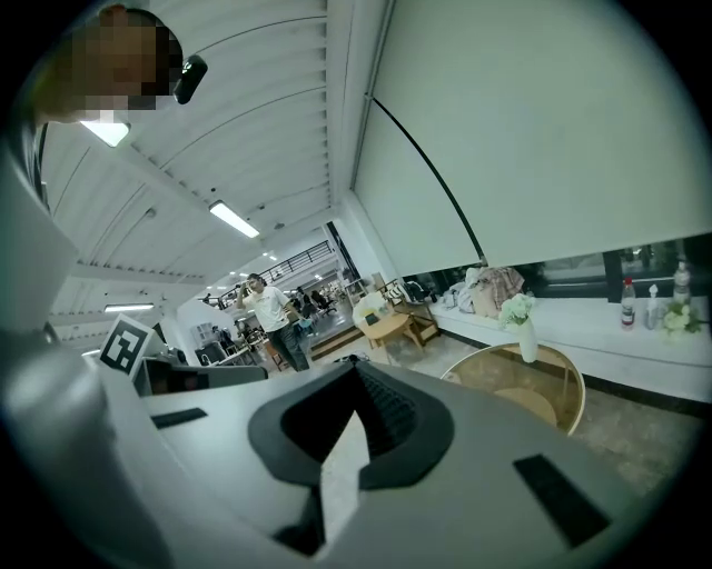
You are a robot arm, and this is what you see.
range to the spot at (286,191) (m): 2.55
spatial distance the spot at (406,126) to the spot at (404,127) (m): 0.03
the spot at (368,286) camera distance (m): 4.13
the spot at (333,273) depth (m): 4.46
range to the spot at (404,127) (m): 1.11
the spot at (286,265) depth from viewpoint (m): 4.44
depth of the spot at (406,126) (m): 1.08
